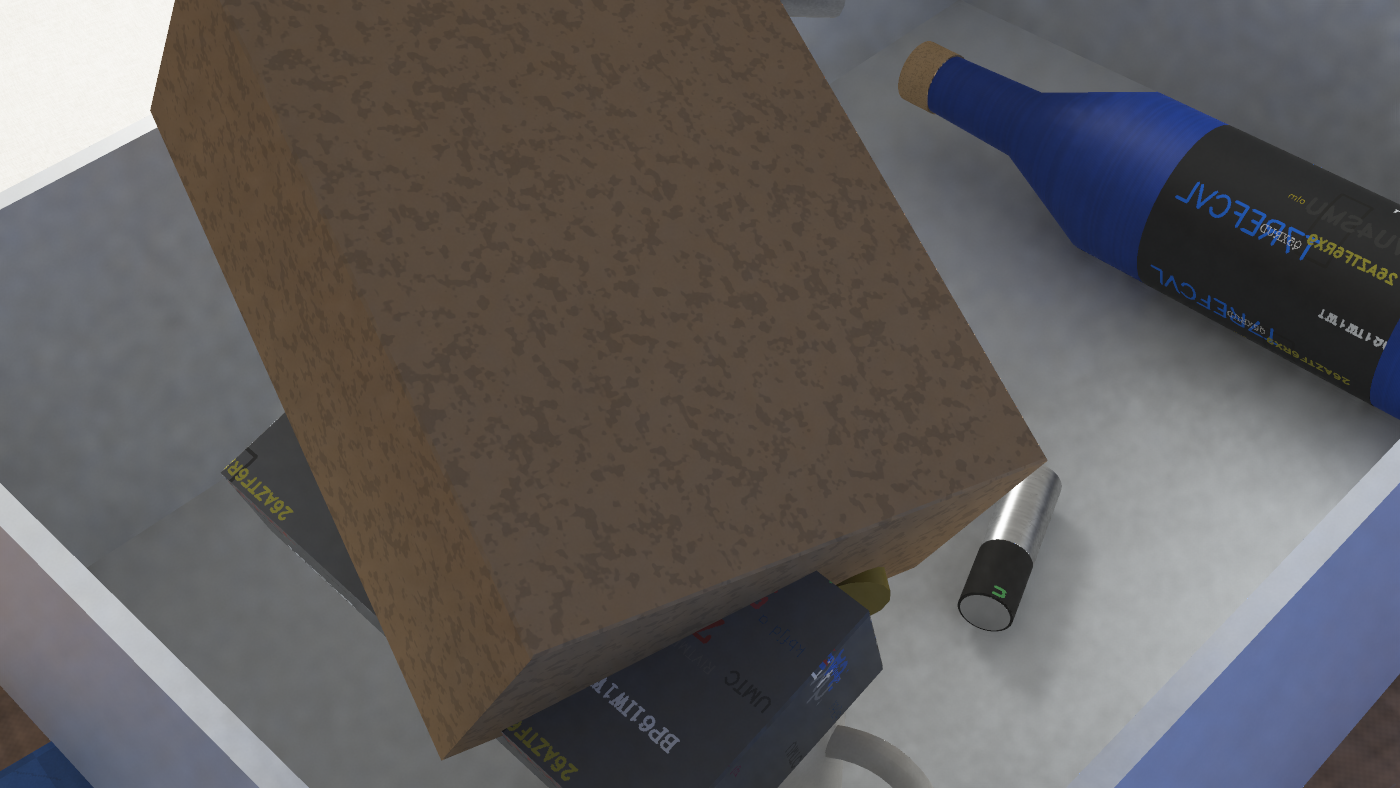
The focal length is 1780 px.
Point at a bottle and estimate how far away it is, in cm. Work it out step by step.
Location: (1198, 214)
Opposite edges: (1133, 276), (1216, 120)
Size in pixels = √((1216 − 1133)² + (276 − 120)²) = 177 px
Physical size ≈ 7.3 cm
Distance = focal length × physical size / size in pixels = 1780 × 7.3 / 177 = 73.4 cm
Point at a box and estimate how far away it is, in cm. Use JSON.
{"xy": [577, 321], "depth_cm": 44.9}
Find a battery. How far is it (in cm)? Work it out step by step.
Location: (1009, 552)
Opposite edges: (984, 536), (1036, 556)
Size in pixels = √((1036 − 984)² + (556 − 536)²) = 56 px
Physical size ≈ 2.0 cm
Distance = focal length × physical size / size in pixels = 1780 × 2.0 / 56 = 63.6 cm
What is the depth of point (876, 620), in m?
0.665
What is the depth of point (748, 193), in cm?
49.1
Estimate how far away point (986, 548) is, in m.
0.664
